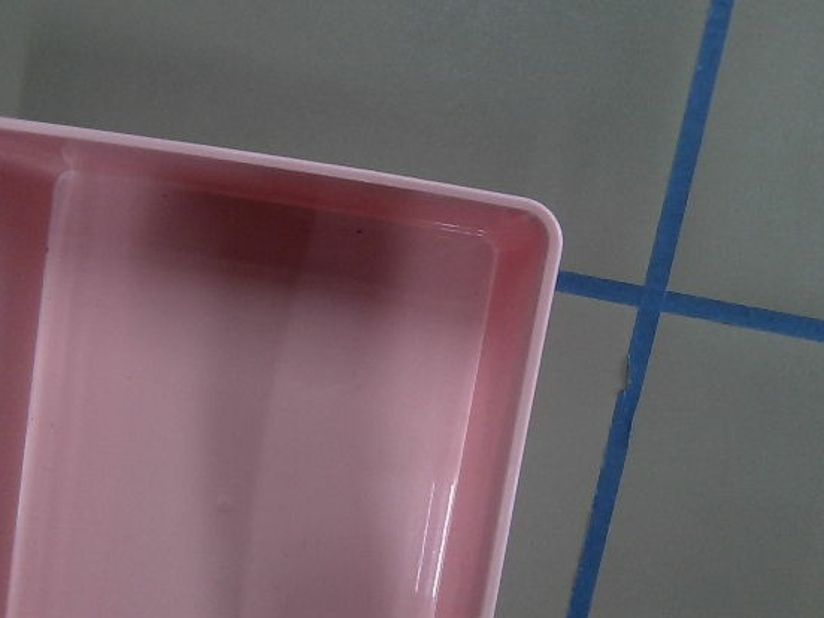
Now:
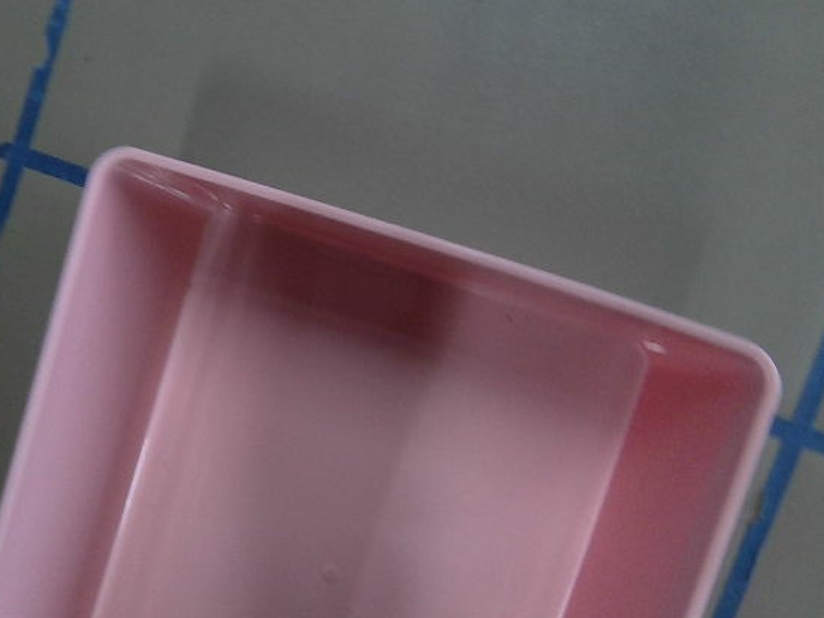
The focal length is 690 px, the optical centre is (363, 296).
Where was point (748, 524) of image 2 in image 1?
[618, 394]
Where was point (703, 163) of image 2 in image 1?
[522, 48]
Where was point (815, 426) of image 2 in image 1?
[670, 288]
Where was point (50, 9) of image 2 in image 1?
out of view
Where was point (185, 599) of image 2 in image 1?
[97, 553]
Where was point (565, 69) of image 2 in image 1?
out of view
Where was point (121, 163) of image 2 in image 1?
out of view
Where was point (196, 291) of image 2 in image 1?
[55, 255]
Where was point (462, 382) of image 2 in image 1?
[323, 301]
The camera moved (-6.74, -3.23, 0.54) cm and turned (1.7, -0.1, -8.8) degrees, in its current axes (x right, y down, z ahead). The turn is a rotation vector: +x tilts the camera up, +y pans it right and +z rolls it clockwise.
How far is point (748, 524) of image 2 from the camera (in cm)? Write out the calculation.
Same point in image 1: (618, 394)
Lens distortion: small
With the camera's turn undone = (618, 394) rotated by (-1.7, 0.1, 8.8) degrees = (601, 453)
Disparity in x = 601 − 748 = -147 px
Pixels from centre = 601 − 363 = 238 px
Depth = (focal length × move right − pixels from centre × move ahead) / disparity = (690 × (-6.74) − 238 × 0.54) / (-147) = (-4650.6 − 128.52) / (-147) = -4779.12 / (-147) = 32.5 cm
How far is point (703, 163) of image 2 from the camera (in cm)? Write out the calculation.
Same point in image 1: (522, 48)
Lens distortion: small
With the camera's turn undone = (522, 48) rotated by (-1.7, 0.1, 8.8) degrees = (556, 98)
Disparity in x = 556 − 703 = -147 px
Pixels from centre = 556 − 363 = 193 px
Depth = (focal length × move right − pixels from centre × move ahead) / disparity = (690 × (-6.74) − 193 × 0.54) / (-147) = (-4650.6 − 104.22) / (-147) = -4754.82 / (-147) = 32.3 cm
